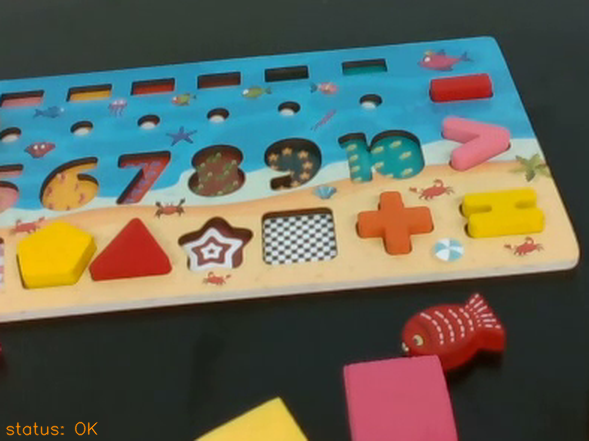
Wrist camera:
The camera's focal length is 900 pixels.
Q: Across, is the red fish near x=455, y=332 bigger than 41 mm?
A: no
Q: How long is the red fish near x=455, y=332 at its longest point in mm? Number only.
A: 45
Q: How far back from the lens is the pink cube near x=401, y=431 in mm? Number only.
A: 336
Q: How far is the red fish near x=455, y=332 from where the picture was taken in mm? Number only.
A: 404
